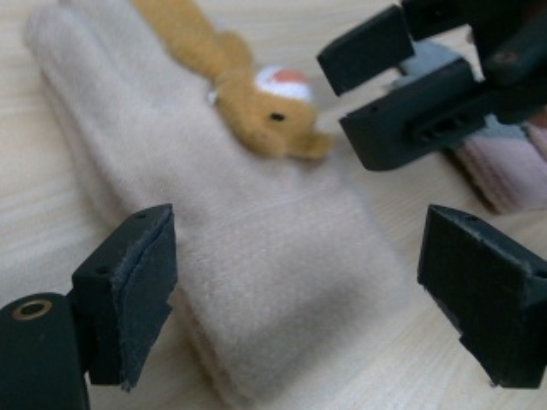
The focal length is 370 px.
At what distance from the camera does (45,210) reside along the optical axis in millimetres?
132

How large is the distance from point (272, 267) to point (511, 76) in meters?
0.088

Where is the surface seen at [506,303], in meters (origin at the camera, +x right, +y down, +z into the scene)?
(0.045, 0.019, 0.071)

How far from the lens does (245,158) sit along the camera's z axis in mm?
131

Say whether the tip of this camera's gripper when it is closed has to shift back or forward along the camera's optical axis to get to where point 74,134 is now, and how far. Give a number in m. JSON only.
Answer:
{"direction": "forward", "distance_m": 0.024}

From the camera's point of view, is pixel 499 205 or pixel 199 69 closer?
pixel 199 69

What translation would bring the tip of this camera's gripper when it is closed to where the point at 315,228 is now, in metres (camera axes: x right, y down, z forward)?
(0.007, 0.001, 0.020)

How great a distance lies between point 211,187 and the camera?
4.83 inches

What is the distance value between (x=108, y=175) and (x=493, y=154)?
0.224 metres

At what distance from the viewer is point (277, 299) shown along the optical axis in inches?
4.59

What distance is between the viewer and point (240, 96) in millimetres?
131

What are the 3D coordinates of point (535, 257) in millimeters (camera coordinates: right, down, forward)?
(50, 10, 72)

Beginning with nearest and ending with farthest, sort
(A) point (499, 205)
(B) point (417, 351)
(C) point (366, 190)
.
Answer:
(B) point (417, 351) < (C) point (366, 190) < (A) point (499, 205)

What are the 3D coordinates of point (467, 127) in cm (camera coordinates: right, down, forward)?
(5.9, -2.4, 11.4)

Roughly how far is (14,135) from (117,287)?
11.5 cm

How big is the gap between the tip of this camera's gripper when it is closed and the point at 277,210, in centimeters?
1.8

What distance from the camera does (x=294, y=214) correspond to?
0.132m

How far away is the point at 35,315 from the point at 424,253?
0.088 m

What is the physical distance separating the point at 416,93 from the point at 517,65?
1.02 inches

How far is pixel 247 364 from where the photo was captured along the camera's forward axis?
0.107m

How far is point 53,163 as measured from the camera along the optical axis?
14.2cm

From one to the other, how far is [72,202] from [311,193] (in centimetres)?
9.0

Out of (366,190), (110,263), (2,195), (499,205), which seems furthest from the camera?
(499,205)

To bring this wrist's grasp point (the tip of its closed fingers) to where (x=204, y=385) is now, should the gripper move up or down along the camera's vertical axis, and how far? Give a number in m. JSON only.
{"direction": "down", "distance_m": 0.053}

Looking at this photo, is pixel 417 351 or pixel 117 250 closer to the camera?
pixel 117 250

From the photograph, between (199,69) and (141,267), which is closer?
(141,267)

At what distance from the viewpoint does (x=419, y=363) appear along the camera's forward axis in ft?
0.522
